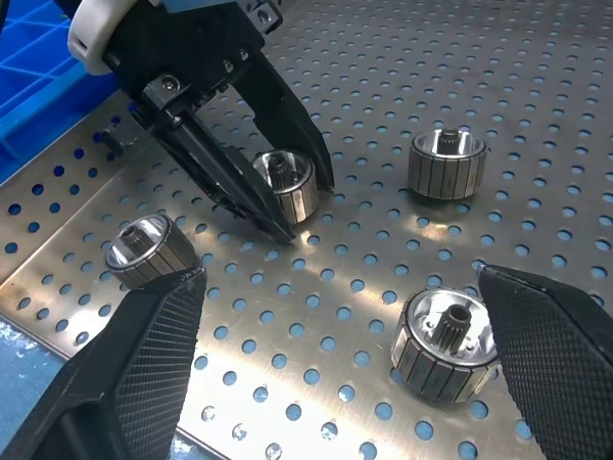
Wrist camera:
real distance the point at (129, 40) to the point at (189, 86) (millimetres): 27
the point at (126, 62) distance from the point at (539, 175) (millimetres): 217
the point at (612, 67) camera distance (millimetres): 286
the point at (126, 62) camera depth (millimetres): 158
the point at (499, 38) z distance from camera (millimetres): 327
